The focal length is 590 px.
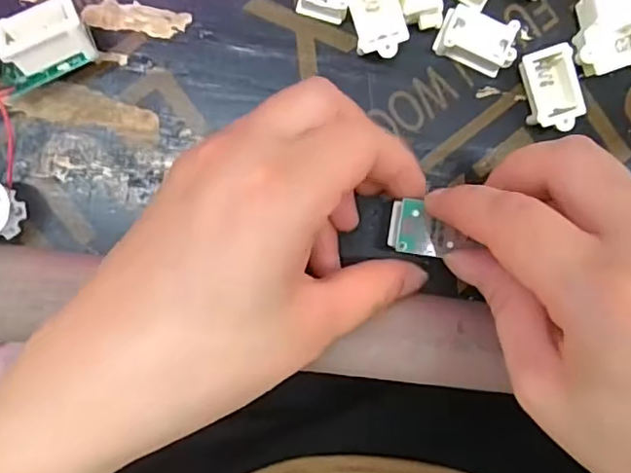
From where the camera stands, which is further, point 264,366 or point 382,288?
point 382,288

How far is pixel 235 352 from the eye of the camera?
159mm

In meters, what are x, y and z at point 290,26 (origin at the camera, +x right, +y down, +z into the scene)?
(-0.009, -0.078, 0.217)

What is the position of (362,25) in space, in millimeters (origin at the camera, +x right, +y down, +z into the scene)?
(17, -75, 205)

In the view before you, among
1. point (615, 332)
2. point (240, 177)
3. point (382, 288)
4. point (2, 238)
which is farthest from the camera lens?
point (2, 238)

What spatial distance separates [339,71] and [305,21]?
2.2cm

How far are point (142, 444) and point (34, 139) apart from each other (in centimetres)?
11.7

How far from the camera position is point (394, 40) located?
203 millimetres

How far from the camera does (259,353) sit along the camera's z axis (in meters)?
0.163

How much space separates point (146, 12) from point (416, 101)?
0.339 ft

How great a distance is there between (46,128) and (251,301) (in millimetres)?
113

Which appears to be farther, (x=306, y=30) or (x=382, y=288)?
(x=306, y=30)

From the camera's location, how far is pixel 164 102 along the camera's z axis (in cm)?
21.7

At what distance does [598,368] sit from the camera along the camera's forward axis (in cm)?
14.3

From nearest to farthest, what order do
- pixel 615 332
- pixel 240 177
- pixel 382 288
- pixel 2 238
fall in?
pixel 615 332 → pixel 240 177 → pixel 382 288 → pixel 2 238

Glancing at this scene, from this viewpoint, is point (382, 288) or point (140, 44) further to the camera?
point (140, 44)

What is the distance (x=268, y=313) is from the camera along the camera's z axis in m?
0.162

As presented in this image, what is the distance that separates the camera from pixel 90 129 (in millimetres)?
216

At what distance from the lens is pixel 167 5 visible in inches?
8.51

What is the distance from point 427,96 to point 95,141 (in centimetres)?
12.2

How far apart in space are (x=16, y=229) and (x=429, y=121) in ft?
0.504

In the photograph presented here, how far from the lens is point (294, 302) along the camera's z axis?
0.546 ft

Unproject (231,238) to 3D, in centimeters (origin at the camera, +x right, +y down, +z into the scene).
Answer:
(-2.2, 0.1, 15.6)
